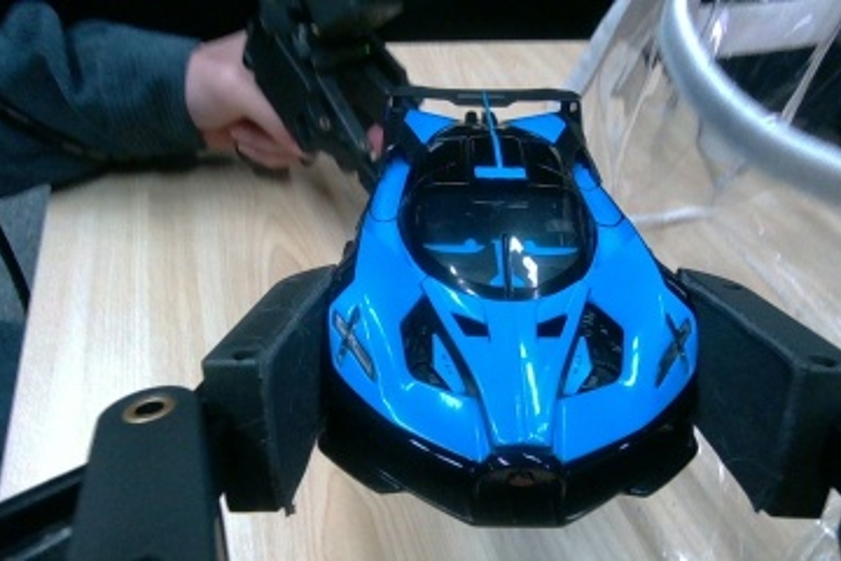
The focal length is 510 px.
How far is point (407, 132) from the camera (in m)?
0.108
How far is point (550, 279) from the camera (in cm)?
8.3
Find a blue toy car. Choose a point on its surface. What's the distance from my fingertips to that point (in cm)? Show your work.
Where the fingertips would meet: pixel (492, 309), depth ≈ 11.2 cm
Blue toy car: pixel (512, 330), depth ≈ 7.8 cm
Ahead = object depth - fingertip depth = 7.8 - 11.2 = -3.4 cm
Right of the fingertips ≈ 0.0 cm
Down from the fingertips ≈ 0.1 cm
Total distance = √(ahead² + right² + down²) = √((-3.4)² + 0.0² + 0.1²) = 3.4 cm
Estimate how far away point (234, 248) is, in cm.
30.5
